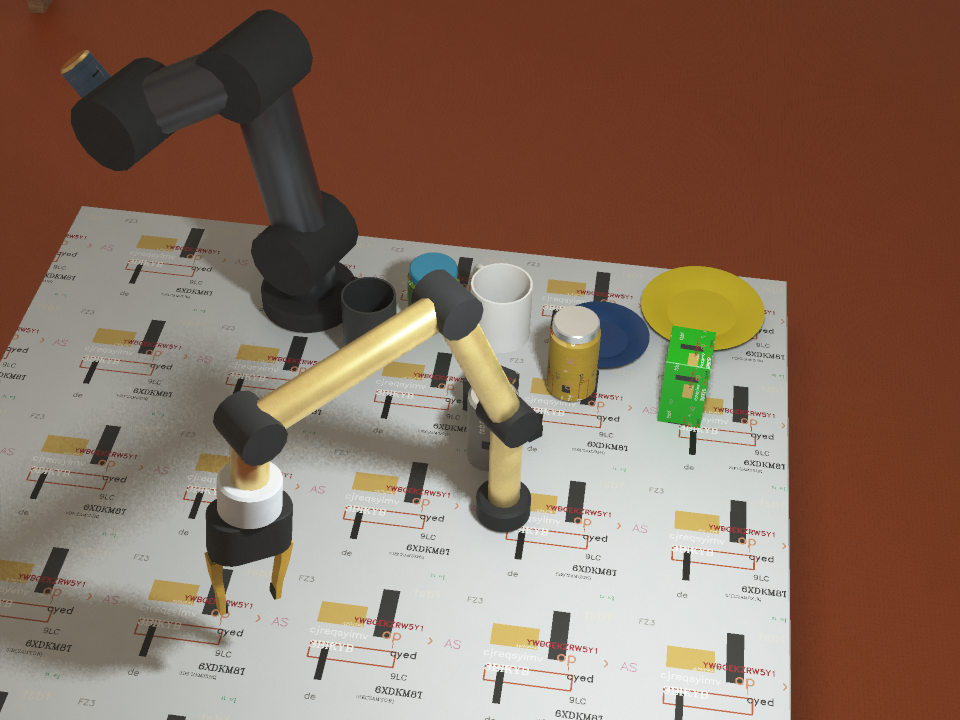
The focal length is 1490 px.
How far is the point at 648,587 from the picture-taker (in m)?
1.87

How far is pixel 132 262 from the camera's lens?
2.29 meters

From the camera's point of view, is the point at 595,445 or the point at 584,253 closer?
the point at 595,445

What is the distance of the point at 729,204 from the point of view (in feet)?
12.12

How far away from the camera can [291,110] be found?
6.548ft

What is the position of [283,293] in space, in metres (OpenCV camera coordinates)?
(-0.290, -0.098, 2.194)

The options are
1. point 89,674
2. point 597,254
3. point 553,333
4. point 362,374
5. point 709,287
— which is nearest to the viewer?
point 362,374

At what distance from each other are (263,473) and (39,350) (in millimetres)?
721

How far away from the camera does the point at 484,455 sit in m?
1.98

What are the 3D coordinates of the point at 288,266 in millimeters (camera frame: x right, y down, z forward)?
(-272, -133, 2108)

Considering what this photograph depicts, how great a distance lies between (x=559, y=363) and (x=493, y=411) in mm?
297

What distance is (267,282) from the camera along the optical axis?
221.1 cm

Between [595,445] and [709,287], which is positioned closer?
[595,445]

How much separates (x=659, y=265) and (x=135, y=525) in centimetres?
187.4

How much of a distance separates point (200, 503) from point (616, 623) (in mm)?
566

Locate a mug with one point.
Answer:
(503,317)

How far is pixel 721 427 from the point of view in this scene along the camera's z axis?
6.790 feet

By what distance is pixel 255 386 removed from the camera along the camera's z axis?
2.11m

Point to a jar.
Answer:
(573, 353)
